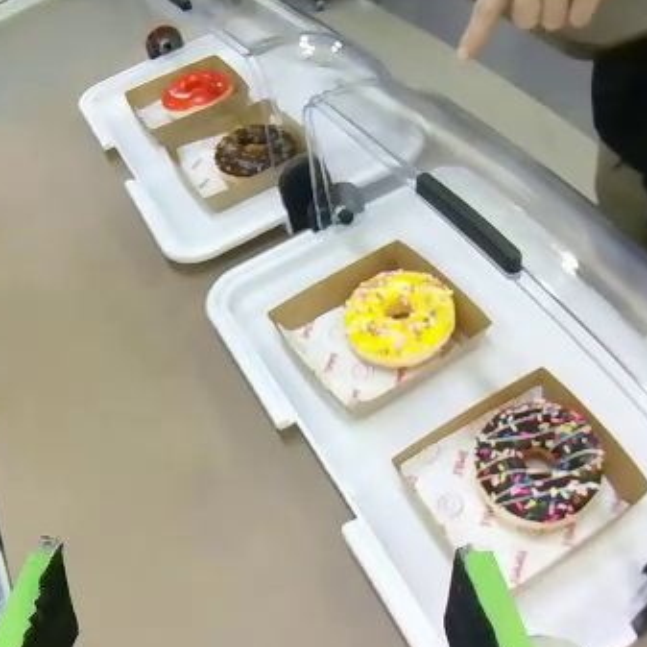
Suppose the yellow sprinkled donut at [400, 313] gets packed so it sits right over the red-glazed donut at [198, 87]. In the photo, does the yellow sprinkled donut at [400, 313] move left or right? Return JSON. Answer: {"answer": "left"}
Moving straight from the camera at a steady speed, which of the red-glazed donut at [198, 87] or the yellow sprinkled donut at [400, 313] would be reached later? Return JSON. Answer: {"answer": "the red-glazed donut"}
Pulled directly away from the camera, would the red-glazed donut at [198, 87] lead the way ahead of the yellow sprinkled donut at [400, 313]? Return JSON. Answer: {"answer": "yes"}
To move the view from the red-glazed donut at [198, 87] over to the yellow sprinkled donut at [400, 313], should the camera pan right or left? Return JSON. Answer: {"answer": "right"}
